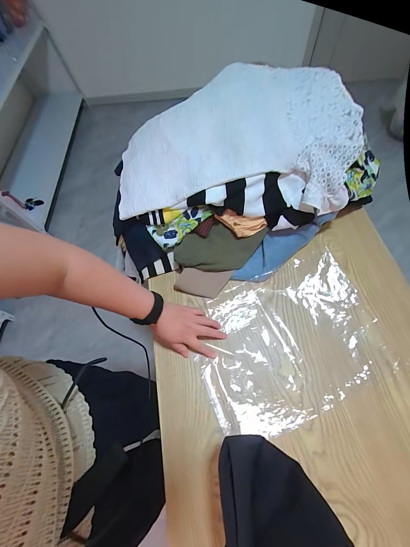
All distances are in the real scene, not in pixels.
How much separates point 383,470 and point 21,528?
20.35 inches

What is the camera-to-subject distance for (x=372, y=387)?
461mm

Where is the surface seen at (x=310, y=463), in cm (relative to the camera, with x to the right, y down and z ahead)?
(18.3, 33.0, 41.7)

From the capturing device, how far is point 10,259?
257mm

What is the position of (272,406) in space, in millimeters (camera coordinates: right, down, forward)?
(129, 253, 457)

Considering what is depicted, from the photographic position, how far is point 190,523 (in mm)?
395

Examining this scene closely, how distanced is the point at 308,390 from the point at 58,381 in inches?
17.30

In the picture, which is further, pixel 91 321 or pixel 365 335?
pixel 91 321

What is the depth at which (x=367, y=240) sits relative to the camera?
0.61 meters

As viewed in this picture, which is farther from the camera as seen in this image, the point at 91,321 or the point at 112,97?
the point at 112,97

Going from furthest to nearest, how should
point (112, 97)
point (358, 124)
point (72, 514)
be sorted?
point (112, 97), point (358, 124), point (72, 514)

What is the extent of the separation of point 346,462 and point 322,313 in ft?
0.87

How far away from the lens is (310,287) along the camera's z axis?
54.5cm

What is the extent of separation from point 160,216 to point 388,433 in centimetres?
62.7

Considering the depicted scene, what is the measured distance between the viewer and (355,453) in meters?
0.42

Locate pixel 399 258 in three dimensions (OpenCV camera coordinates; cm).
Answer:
(114.1, -8.7, 140.6)

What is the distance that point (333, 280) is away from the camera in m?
0.54

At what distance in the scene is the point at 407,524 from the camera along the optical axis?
0.38 metres

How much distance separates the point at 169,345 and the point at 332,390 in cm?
33.0

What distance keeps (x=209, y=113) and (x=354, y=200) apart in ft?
1.34

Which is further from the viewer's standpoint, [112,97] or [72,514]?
[112,97]

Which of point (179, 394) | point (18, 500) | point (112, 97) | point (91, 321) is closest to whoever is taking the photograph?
point (18, 500)

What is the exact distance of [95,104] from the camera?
2.23m
